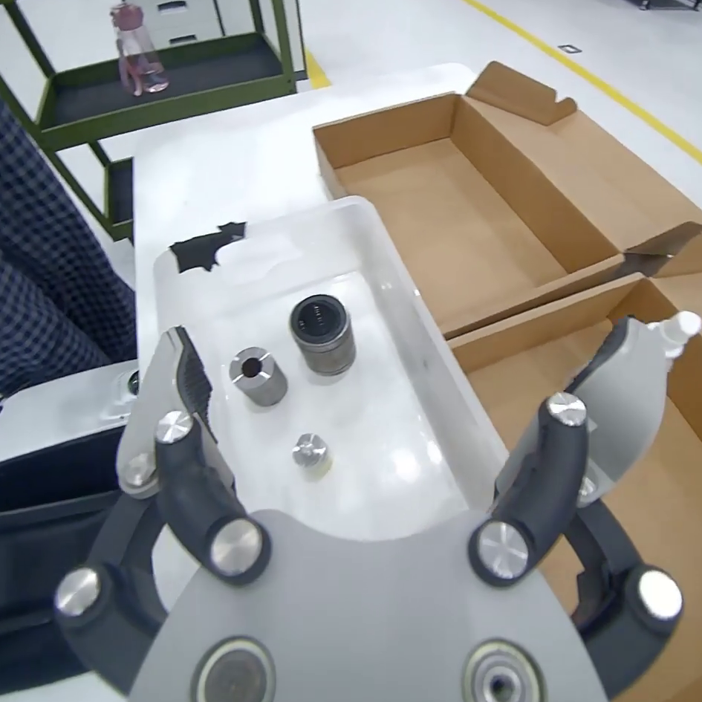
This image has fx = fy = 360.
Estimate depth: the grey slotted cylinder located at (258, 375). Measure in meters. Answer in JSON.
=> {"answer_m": 0.295}
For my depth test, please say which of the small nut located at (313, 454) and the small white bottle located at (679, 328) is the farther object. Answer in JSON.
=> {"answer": "small nut"}
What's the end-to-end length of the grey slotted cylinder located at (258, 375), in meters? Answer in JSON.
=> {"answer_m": 0.058}
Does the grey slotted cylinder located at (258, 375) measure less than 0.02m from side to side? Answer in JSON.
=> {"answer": false}
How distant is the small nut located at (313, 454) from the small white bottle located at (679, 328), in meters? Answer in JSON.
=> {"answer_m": 0.263}
